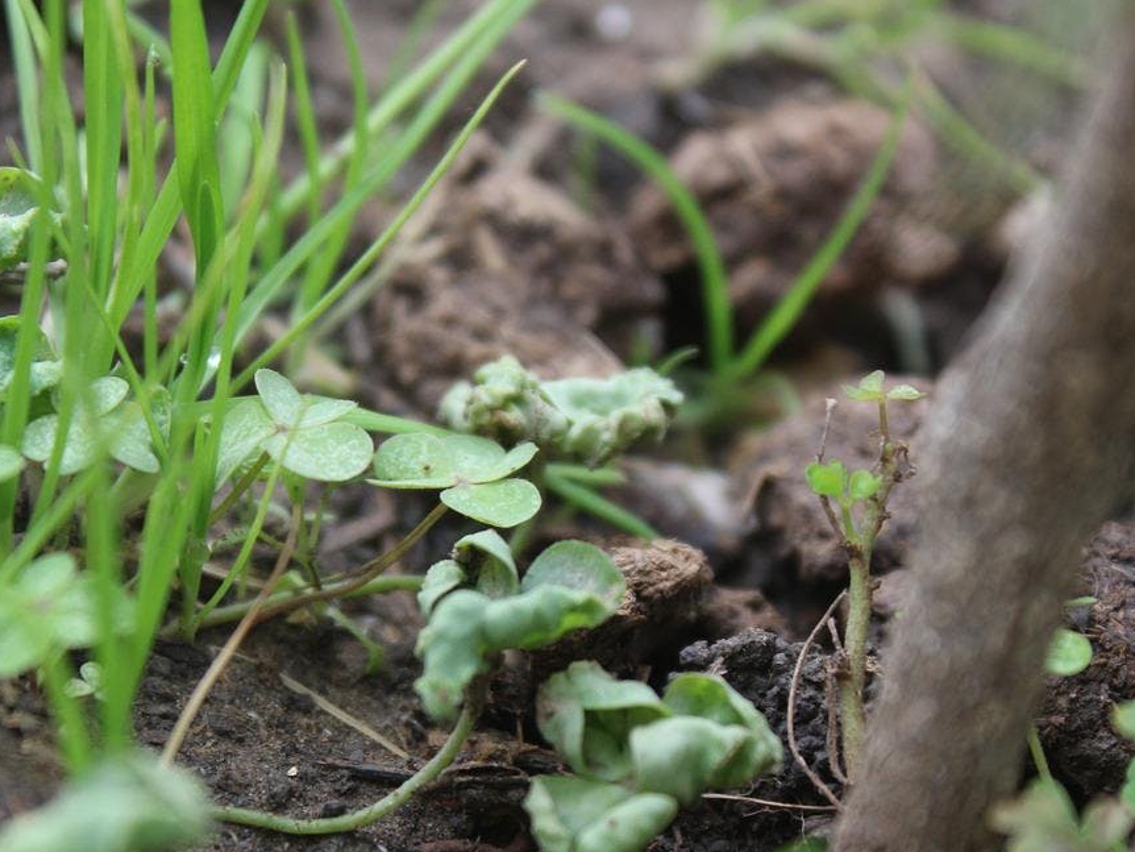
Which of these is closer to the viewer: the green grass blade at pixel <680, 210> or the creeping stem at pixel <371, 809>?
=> The creeping stem.
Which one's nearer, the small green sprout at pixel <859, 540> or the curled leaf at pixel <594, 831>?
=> The curled leaf.
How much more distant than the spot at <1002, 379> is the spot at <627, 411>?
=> ~3.0in.
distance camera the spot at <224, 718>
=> ~11.1in.
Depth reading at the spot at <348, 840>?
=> ~10.5in.
